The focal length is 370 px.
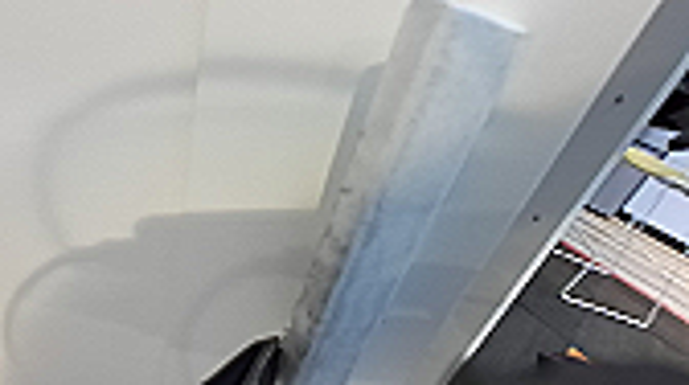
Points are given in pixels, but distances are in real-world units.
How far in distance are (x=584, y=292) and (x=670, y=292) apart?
0.667m

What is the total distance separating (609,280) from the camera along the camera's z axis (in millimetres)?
2302

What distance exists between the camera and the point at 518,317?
1756 millimetres

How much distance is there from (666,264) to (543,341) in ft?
4.703

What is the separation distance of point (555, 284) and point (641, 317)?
50.3cm

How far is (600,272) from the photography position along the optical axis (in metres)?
2.353

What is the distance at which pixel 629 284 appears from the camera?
233.0 cm

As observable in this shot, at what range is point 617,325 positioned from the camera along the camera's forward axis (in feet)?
6.324

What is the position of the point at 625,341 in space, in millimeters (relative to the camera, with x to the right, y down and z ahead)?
(1436, 701, 1833)

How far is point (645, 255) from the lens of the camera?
246.1cm

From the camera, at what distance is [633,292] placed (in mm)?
2268

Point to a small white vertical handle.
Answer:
[412, 194]

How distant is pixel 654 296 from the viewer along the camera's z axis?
2.272m

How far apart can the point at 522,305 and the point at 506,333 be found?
0.885 feet

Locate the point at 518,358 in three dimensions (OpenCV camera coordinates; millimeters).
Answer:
(746, 650, 1523)
